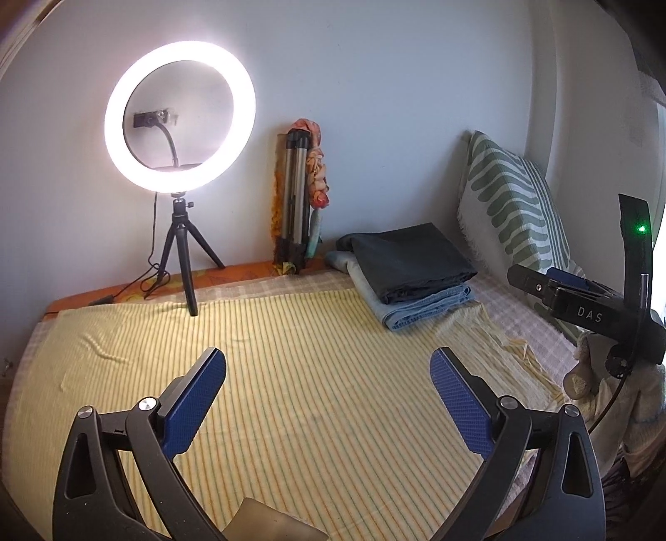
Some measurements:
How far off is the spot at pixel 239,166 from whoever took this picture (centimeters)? 44.8
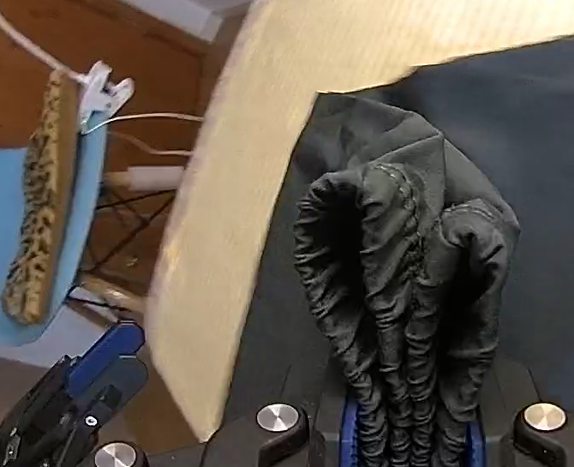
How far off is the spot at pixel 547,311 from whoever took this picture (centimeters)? 13.6
